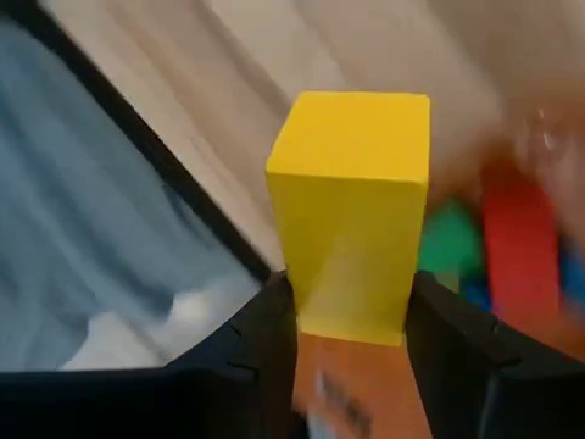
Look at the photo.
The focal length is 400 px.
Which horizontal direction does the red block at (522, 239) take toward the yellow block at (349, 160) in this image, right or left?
left
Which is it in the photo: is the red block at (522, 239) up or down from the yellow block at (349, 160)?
down
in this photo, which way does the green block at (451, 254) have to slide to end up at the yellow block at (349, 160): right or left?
left
